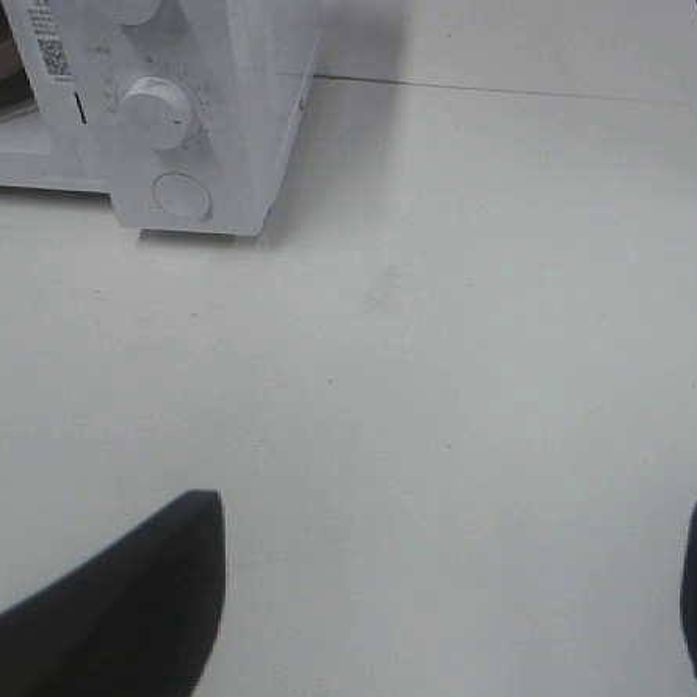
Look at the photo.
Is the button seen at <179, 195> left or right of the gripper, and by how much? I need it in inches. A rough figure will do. 7 inches to the left
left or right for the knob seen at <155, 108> Left
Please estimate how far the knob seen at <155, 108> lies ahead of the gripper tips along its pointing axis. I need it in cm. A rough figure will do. About 36 centimeters
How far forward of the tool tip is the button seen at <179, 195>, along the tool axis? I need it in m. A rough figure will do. About 0.40 meters
